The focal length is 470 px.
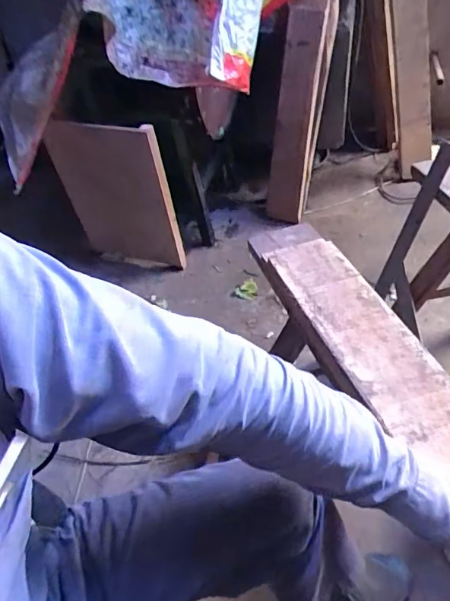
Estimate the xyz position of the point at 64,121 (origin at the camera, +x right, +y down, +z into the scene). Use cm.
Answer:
(-44.8, -49.9, 129.7)

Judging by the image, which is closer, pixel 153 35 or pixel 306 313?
pixel 306 313

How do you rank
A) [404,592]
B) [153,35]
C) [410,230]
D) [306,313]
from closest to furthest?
[306,313] → [404,592] → [410,230] → [153,35]

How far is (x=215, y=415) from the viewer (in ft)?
1.193

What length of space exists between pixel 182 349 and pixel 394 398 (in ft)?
1.135

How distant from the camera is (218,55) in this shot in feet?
3.332

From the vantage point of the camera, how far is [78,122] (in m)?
1.288

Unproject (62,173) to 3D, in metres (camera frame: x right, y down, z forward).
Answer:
(-0.498, -0.388, 1.427)

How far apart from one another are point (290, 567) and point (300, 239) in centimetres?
54.0

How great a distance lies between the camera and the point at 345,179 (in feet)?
6.051

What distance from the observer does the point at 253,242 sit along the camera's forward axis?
2.882 feet

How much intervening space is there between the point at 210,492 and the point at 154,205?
104.6 centimetres

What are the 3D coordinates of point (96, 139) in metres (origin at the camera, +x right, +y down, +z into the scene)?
(-0.360, -0.452, 1.310)

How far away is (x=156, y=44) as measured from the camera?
3.929ft

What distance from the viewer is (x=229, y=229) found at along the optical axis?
69.79 inches

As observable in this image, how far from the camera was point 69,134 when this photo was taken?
52.13 inches

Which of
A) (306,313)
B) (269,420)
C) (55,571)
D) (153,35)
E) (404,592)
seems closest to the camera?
(269,420)

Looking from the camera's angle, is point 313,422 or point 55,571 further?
point 55,571

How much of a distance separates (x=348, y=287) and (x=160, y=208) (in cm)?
84.1

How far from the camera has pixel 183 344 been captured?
35.3 centimetres

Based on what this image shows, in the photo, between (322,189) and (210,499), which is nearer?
(210,499)

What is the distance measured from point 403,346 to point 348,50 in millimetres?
1302

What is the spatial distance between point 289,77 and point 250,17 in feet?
1.002
